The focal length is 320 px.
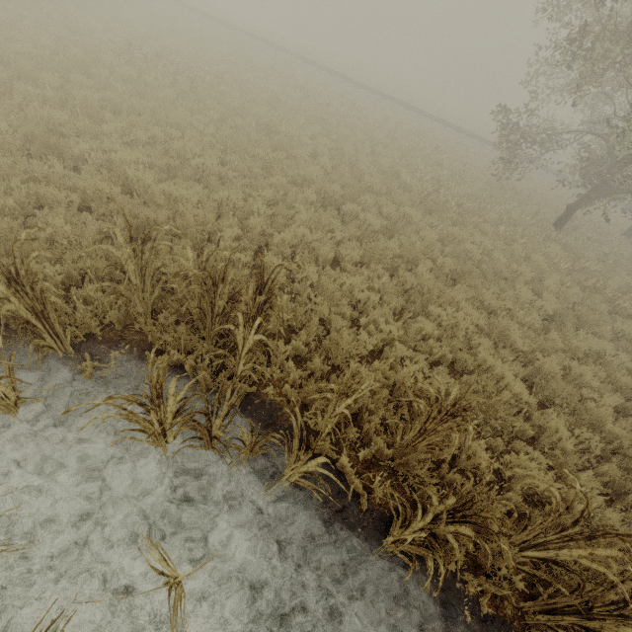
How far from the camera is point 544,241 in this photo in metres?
12.8

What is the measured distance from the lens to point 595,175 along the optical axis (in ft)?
48.5

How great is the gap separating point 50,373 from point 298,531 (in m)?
3.58

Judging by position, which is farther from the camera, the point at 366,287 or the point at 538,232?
the point at 538,232

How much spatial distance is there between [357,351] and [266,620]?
3.42 metres

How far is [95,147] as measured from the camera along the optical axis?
289 inches

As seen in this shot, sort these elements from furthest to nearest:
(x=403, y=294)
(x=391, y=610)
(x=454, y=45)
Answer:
(x=454, y=45)
(x=403, y=294)
(x=391, y=610)

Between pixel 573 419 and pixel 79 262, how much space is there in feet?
28.0

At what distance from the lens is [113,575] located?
3043mm

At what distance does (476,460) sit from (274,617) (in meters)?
3.05

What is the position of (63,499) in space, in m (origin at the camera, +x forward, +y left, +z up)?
(3.30, 2.64, -1.91)

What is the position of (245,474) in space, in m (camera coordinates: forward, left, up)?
(3.84, 0.86, -1.93)

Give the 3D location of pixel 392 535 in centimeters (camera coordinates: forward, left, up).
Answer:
(357, -86, -248)

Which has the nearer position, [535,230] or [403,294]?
[403,294]

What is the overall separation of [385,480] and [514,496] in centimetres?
179

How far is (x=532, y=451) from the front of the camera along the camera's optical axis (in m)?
4.86

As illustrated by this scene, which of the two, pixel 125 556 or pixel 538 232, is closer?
pixel 125 556

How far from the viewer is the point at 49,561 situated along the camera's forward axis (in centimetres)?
300

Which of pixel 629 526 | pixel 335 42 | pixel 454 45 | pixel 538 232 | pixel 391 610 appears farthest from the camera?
pixel 335 42

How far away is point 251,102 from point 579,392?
1595 cm

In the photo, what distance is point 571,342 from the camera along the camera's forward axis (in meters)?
7.55

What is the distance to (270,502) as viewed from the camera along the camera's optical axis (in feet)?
12.2
